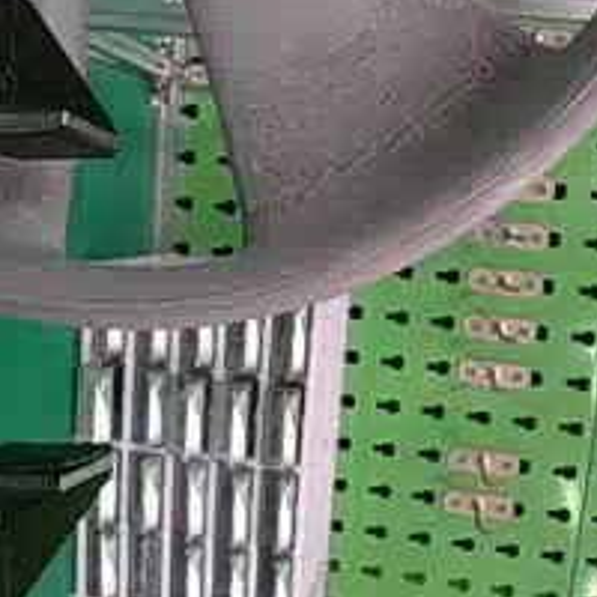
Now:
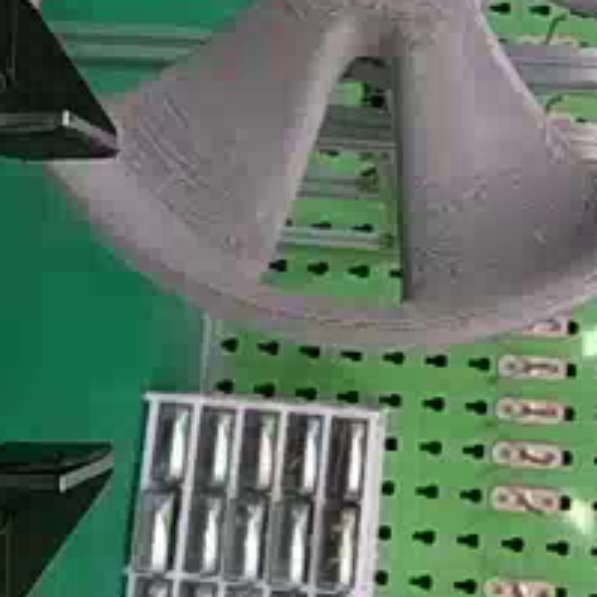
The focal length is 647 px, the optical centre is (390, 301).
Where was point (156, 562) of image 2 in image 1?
[100, 432]
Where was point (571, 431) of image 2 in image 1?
[549, 305]
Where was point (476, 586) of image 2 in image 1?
[438, 455]
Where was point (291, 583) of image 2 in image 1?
[234, 459]
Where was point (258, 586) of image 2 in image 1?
[204, 459]
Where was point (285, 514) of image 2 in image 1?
[226, 393]
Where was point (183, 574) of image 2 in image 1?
[131, 444]
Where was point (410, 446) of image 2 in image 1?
[375, 315]
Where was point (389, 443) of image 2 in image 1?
[354, 311]
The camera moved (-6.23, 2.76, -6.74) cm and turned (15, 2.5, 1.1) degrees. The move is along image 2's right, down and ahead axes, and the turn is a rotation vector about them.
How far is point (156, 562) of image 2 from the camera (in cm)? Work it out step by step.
In image 1: (100, 432)
Lens distortion: small
Without the rotation = (100, 432) rotated by (-15, -2.5, -1.1) degrees = (40, 635)
Shift in x = 40 − 156 = -116 px
Pixels from centre = 40 − 390 = -350 px
Depth = (focal length × move right − pixels from centre × move ahead) ÷ shift = (647 × (-6.23) − (-350) × (-6.74)) ÷ (-116) = (-4030.81 − 2359) ÷ (-116) = -6389.81 ÷ (-116) = 55.1 cm
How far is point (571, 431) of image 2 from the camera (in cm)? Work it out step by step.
In image 1: (549, 305)
Lens distortion: small
Without the rotation = (549, 305) rotated by (-15, -2.5, -1.1) degrees = (526, 475)
Shift in x = 526 − 571 = -45 px
Pixels from centre = 526 − 390 = 136 px
Depth = (focal length × move right − pixels from centre × move ahead) ÷ shift = (647 × (-6.23) − 136 × (-6.74)) ÷ (-45) = (-4030.81 − (-916.64)) ÷ (-45) = -3114.17 ÷ (-45) = 69.2 cm
